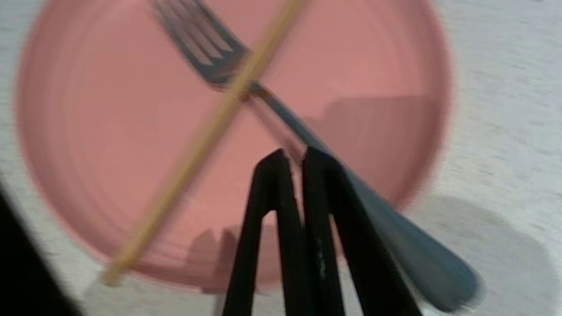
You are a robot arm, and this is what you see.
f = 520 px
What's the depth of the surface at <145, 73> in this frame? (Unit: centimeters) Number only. 26.4
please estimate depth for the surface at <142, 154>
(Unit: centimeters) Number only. 24.9
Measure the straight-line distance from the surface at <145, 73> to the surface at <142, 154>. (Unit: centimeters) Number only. 4.4
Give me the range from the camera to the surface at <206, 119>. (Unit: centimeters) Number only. 25.5
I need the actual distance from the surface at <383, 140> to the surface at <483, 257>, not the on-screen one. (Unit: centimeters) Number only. 6.8
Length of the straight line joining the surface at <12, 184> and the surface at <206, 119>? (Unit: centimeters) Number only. 10.1
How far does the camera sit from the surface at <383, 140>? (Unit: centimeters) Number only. 24.6
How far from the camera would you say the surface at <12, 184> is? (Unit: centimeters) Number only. 24.8
